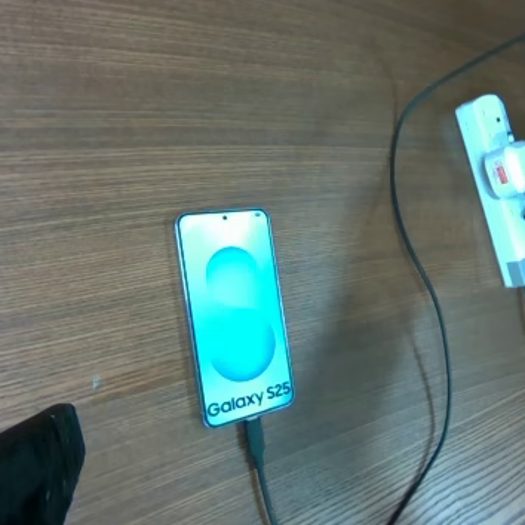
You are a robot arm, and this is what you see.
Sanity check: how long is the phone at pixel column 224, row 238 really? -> The real-world length of the phone at pixel column 224, row 238 comes to approximately 14.4 centimetres.
